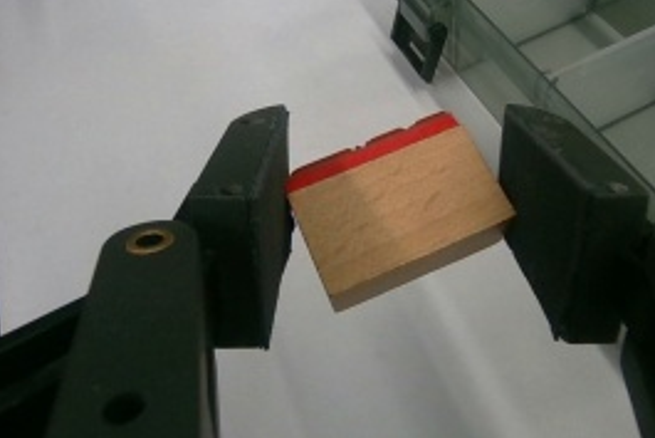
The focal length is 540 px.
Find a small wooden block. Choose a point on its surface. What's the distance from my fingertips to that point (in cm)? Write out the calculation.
Where the fingertips would meet: at (400, 192), depth ≈ 11.2 cm
Small wooden block: at (399, 201), depth ≈ 8.8 cm
Forward = object depth - fingertip depth = 8.8 - 11.2 = -2.4 cm
Right of the fingertips ≈ -0.2 cm
Down from the fingertips ≈ 0.0 cm
Straight-line distance = sqrt(forward^2 + right^2 + down^2) = sqrt((-2.4)^2 + (-0.2)^2 + 0.0^2) = 2.4 cm
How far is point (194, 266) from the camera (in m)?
0.065
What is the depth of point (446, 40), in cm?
19.2
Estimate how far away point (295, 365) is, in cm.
15.2
